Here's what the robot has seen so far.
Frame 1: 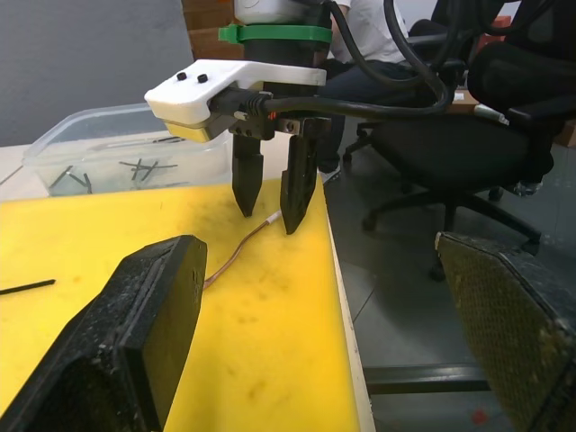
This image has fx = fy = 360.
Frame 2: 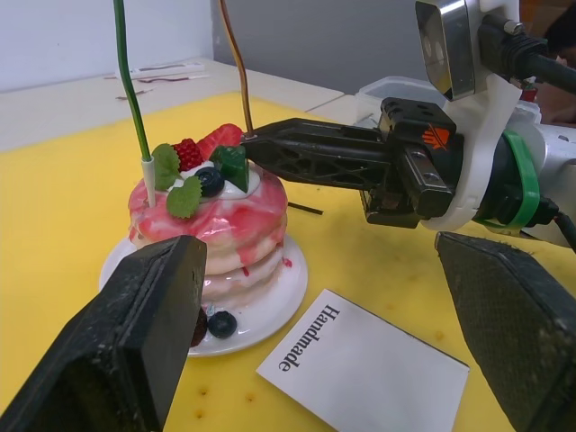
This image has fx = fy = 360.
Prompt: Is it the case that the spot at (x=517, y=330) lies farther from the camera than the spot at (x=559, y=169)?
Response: no

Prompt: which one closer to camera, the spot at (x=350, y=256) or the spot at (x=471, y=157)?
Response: the spot at (x=471, y=157)

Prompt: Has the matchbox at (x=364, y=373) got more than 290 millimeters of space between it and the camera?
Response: no

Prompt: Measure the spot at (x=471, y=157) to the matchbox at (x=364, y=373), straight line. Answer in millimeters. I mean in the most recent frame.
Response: approximately 114 millimeters

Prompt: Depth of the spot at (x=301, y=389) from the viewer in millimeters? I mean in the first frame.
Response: approximately 179 millimeters

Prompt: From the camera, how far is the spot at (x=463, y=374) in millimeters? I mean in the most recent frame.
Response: approximately 179 millimeters

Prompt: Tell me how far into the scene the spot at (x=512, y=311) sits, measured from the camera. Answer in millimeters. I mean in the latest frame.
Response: approximately 68 millimeters

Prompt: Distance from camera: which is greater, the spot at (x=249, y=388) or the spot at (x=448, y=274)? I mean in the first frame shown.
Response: the spot at (x=249, y=388)

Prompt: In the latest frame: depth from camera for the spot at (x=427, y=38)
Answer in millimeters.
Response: approximately 159 millimeters

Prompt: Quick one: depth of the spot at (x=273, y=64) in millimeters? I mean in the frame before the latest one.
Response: approximately 222 millimeters

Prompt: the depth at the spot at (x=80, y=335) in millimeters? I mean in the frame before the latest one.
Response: approximately 58 millimeters

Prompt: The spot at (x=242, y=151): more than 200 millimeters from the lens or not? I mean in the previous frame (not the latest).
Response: yes

